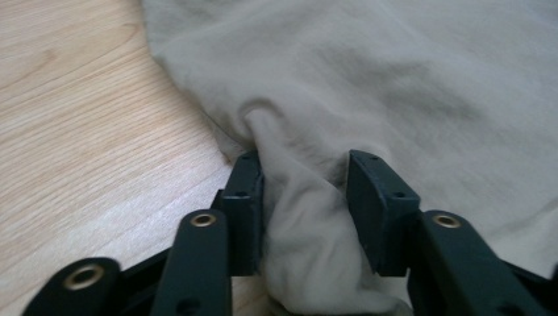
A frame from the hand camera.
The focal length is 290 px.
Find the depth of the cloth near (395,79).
Its depth is about 0.125 m.

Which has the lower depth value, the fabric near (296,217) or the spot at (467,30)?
The fabric near (296,217), I think.

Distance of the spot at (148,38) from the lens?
Around 0.135 m.

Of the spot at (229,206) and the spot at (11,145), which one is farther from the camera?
The spot at (11,145) is deeper.

